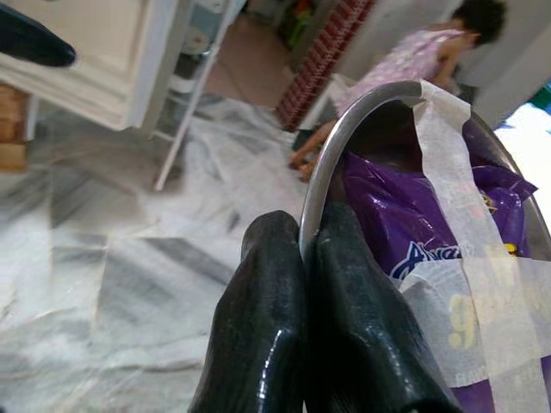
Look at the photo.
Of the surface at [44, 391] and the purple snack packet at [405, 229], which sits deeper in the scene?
I think the surface at [44, 391].

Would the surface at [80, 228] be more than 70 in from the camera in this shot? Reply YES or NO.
NO.

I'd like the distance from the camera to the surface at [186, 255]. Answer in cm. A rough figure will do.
It's roughly 108 cm from the lens.

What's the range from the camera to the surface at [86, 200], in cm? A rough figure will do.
Maybe 104 cm.

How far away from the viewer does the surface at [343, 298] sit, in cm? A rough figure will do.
Maybe 6 cm.

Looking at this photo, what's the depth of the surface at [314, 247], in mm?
It's roughly 78 mm from the lens.

